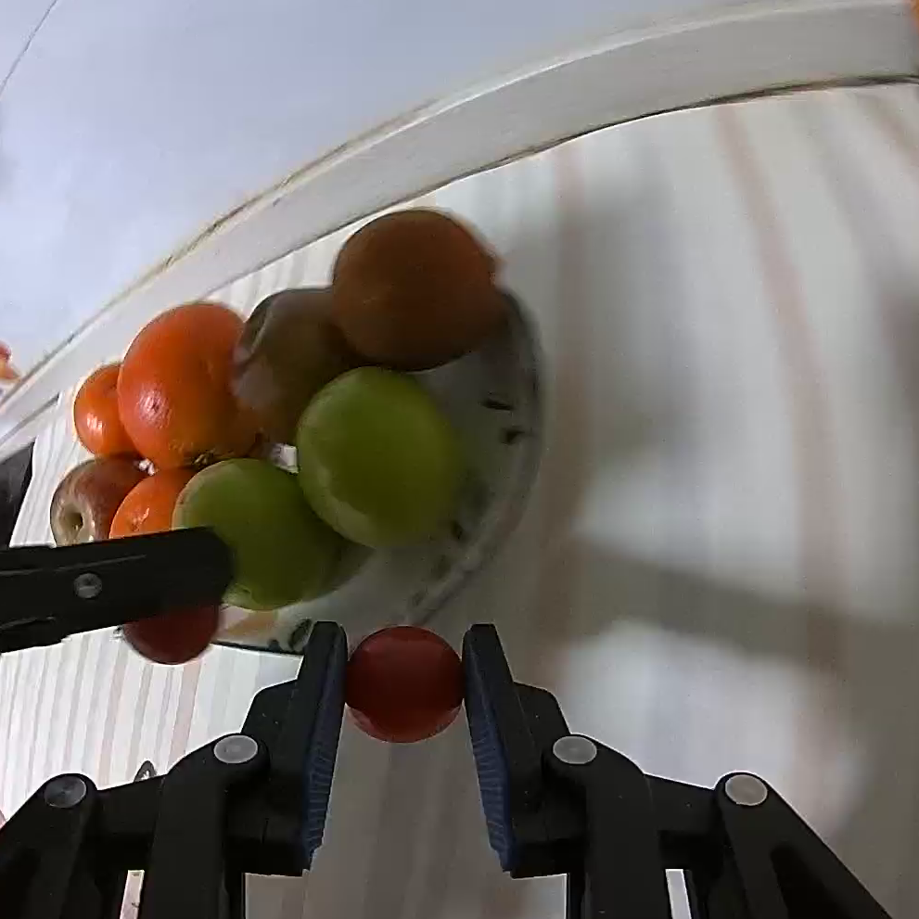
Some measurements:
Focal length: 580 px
Prompt: If the green apple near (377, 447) were slid straight toward the orange near (176, 405), would it move right or left across the image?
Response: left

Prompt: If the image is given a quarter turn clockwise, would the green apple end up above or below the orange near (176, 405)?
Response: below

